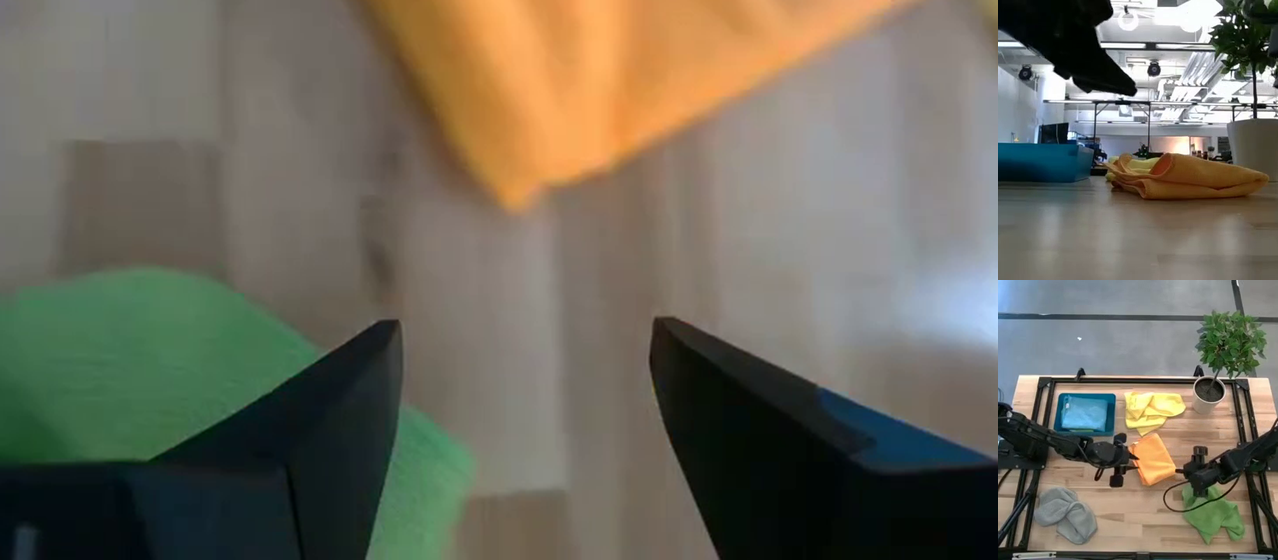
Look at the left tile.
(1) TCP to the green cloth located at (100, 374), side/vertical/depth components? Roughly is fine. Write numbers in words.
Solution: left nine centimetres, down one centimetre, forward one centimetre
